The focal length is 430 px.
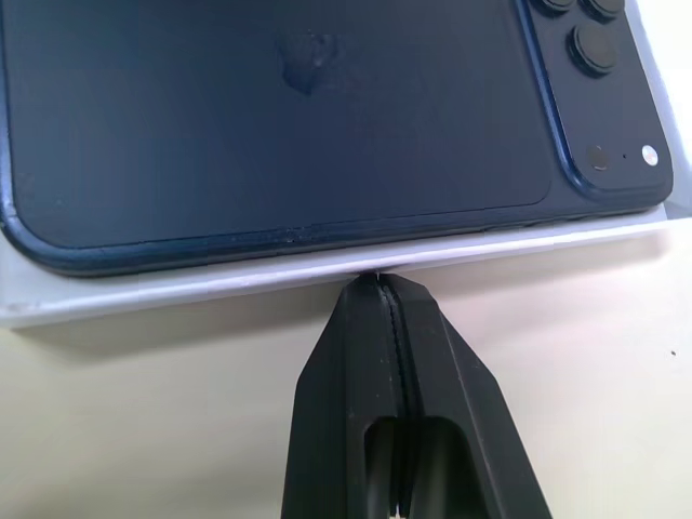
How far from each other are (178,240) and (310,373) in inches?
1.29

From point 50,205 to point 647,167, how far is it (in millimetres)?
143

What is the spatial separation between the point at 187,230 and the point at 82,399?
0.156 feet

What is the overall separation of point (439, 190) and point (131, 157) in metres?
0.062

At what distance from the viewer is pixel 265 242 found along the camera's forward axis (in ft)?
0.261

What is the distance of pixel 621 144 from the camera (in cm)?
11.6

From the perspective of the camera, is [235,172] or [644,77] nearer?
[235,172]

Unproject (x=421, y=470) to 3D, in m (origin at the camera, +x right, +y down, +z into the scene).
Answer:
(0.012, 0.031, 0.061)

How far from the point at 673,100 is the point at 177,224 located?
0.153m

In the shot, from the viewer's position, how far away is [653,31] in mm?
137

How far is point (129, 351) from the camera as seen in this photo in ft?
0.298

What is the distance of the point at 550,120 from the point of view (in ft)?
0.360

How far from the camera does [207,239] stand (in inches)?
3.00

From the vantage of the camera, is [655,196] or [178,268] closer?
[178,268]

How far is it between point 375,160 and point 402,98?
17 millimetres

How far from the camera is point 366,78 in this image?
0.093 m

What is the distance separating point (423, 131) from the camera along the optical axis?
96 mm

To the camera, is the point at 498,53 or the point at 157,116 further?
the point at 498,53

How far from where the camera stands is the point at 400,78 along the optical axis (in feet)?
0.315

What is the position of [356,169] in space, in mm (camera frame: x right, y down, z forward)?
(3, -19, 88)

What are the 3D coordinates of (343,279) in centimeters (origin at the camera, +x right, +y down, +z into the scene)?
(0.1, 0.4, 9.4)
